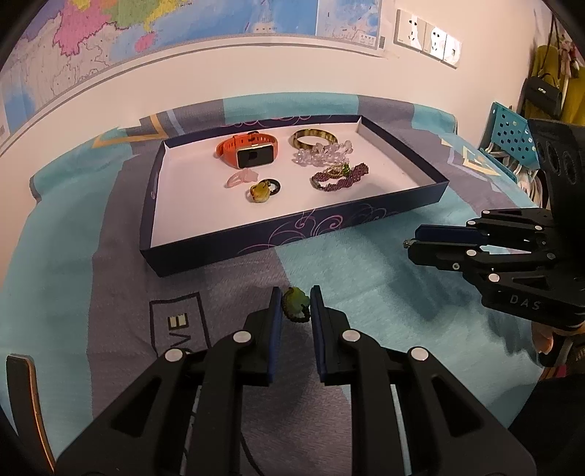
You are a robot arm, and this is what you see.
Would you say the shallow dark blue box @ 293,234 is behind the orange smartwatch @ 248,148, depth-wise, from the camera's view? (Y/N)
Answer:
N.
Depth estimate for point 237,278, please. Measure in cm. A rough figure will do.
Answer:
About 15 cm.
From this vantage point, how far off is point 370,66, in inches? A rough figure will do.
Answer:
About 13 in.
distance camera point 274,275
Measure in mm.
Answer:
About 155 mm.
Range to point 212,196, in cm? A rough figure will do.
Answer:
About 20 cm.
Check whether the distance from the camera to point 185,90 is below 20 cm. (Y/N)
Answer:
N.
